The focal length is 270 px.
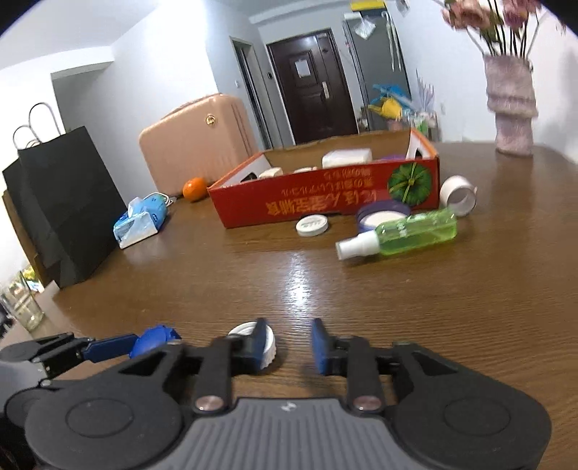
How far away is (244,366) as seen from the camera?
0.294 feet

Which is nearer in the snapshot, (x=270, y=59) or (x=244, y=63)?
(x=244, y=63)

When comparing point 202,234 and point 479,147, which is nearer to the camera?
point 202,234

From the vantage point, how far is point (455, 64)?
3.095ft

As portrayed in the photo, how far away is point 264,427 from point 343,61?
482.2cm

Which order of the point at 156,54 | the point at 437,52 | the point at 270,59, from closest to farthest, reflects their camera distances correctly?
the point at 437,52 < the point at 156,54 < the point at 270,59

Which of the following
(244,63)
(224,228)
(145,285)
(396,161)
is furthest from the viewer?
(244,63)

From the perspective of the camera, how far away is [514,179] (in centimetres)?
31.6

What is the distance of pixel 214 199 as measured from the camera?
0.38 meters

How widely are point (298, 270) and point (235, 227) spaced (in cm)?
17.3

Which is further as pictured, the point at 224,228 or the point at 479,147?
the point at 479,147

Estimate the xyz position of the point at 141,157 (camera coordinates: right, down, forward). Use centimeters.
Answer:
(-192.8, -133.5, 291.7)

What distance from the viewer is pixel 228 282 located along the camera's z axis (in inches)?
11.34

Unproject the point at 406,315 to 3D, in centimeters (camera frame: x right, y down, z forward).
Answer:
(8.8, 4.1, 18.8)

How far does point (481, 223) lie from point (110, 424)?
34.2 cm

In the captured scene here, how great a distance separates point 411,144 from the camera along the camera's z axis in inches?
16.72

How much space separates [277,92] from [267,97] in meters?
0.53

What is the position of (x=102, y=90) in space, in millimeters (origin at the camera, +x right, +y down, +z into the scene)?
(-2551, -2309, 2396)

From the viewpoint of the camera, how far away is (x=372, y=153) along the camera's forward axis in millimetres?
472

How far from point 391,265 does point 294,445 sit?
0.718ft

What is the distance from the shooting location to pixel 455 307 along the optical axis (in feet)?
0.58

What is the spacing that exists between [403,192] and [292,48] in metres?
4.73

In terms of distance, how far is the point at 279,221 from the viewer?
37.6 cm
